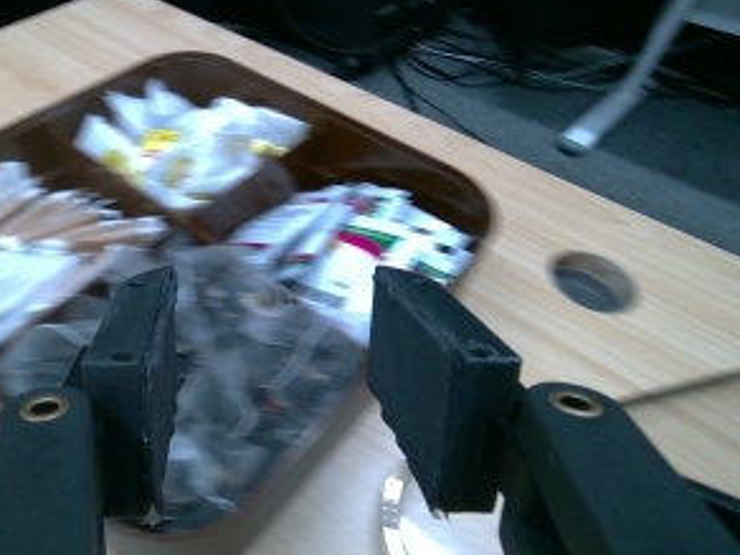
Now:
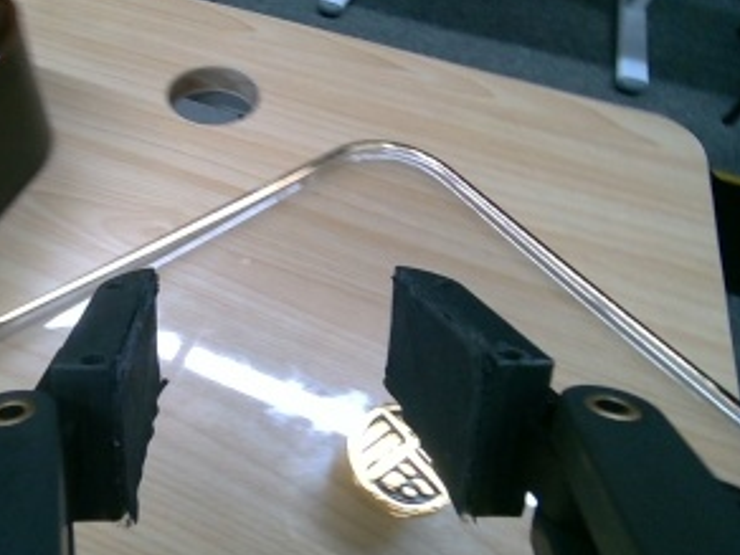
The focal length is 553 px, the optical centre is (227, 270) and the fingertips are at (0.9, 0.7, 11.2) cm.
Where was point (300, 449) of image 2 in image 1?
out of view
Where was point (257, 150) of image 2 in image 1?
[645, 349]
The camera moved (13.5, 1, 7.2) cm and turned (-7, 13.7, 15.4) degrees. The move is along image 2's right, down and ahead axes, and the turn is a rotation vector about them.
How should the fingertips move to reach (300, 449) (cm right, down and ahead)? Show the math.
In image 1: out of view, so can't triangulate
Estimated depth: about 19.3 cm
Right of the camera = (x - centre x) * depth / focal length = (300 - 227) * 19.3 / 553 = 2.5 cm
Down from the camera = (y - centre y) * depth / focal length = (449 - 270) * 19.3 / 553 = 6.2 cm
Offset = (right, down, depth) - fingertips = (2.5, 6.2, 19.3) - (0.9, 0.7, 11.2) = (1.6, 5.5, 8.1) cm
Between the fingers? no
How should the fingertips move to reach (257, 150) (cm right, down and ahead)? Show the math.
In image 1: (645, 349)
Lens distortion: small
With the camera's turn undone = (645, 349) rotated by (7, -13.7, -15.4) degrees = (464, 193)
Disparity in x = 464 - 257 = 207 px
Pixels from centre = 464 - 227 = 237 px
Depth = (focal length * move right - pixels from centre * move ahead) / disparity = (553 * 13.5 - 237 * 7.2) / 207 = (7465.5 - 1706.4) / 207 = 5759.1 / 207 = 27.8 cm
Right of the camera = (x - centre x) * depth / focal length = (257 - 227) * 27.8 / 553 = 1.5 cm
Down from the camera = (y - centre y) * depth / focal length = (150 - 270) * 27.8 / 553 = -6.0 cm
Offset = (right, down, depth) - fingertips = (1.5, -6.0, 27.8) - (0.9, 0.7, 11.2) = (0.6, -6.7, 16.6) cm
Between the fingers? no
